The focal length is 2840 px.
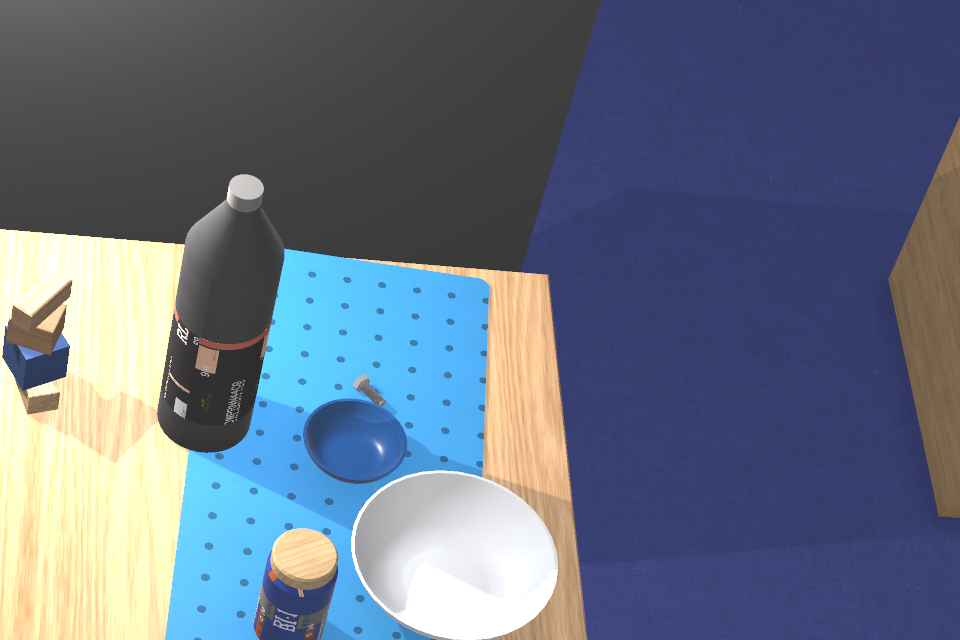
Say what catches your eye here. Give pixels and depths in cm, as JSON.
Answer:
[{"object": "block", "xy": [41, 300], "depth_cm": 255.6}, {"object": "bolt", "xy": [368, 390], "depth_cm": 271.0}]

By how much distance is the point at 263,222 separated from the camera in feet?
8.08

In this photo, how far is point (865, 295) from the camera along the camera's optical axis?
3956mm

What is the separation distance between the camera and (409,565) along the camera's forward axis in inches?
101.94

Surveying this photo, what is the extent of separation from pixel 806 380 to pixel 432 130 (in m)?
1.08

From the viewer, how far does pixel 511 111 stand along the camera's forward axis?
2890 millimetres

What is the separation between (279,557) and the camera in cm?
243.1

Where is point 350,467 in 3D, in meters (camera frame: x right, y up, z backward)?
(-0.121, -0.138, -2.652)

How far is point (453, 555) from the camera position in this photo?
2606 mm

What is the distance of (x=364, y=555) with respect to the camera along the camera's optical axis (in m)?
2.56

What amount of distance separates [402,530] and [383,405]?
0.15m

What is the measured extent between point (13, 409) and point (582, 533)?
3.664 ft

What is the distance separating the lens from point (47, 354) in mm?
2590

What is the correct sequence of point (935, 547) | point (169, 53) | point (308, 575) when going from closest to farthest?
1. point (308, 575)
2. point (169, 53)
3. point (935, 547)

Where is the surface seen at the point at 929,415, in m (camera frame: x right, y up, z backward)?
(0.596, -0.127, -3.770)

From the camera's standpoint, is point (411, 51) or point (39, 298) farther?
point (411, 51)

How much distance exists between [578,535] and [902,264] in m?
0.68

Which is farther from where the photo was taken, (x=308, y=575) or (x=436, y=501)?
(x=436, y=501)
